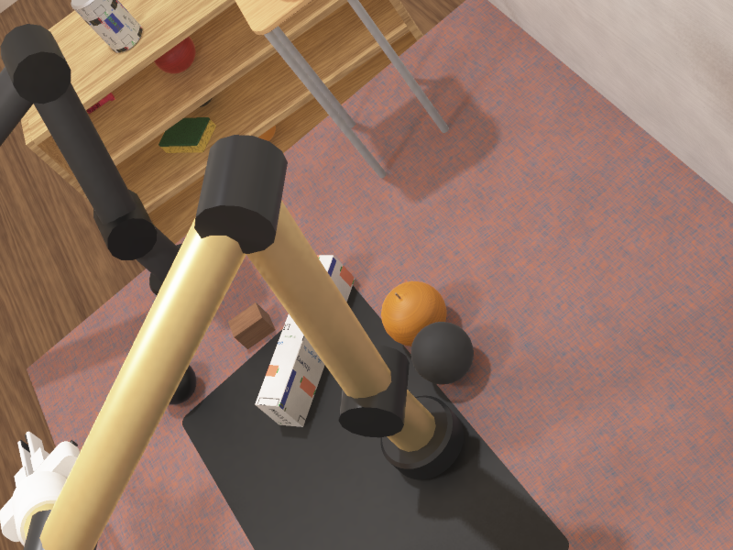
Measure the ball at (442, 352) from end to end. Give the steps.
Actual span: about 6.4 cm
Opposite edges: (411, 352), (473, 352)
Span in the image = 473 - 411 = 62 px
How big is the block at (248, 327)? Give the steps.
Actual span: about 4.8 cm
Opposite edges: (234, 337), (267, 314)
Span in the image = sqrt((267 - 234)^2 + (337 - 314)^2) = 40 px
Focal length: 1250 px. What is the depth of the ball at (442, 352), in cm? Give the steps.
Depth = focal length * actual span / span in the image = 1250 * 6.4 / 62 = 129.0 cm
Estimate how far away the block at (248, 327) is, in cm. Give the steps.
Depth = focal length * actual span / span in the image = 1250 * 4.8 / 40 = 150.0 cm
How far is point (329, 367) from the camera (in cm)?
115.5
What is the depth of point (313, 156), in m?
1.658
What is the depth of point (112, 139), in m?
2.311
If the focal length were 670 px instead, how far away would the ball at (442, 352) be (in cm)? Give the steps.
Depth = focal length * actual span / span in the image = 670 * 6.4 / 62 = 69.2 cm
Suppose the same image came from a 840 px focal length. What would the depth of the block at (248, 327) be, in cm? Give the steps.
Depth = focal length * actual span / span in the image = 840 * 4.8 / 40 = 100.8 cm
